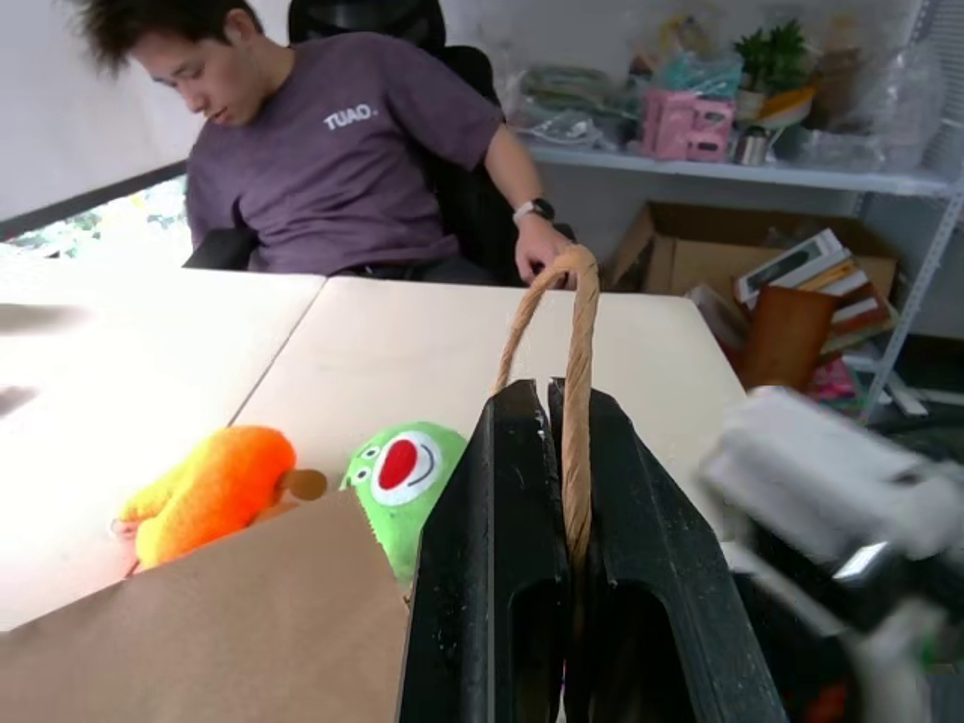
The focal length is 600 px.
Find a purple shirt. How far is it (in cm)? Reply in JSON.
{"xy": [323, 173], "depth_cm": 93.0}
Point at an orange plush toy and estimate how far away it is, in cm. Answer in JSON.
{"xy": [235, 475], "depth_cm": 31.2}
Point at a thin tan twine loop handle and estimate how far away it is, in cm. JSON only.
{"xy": [583, 308], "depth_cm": 8.3}
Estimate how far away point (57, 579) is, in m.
0.304
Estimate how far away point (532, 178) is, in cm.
92.9
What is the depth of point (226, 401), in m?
0.457
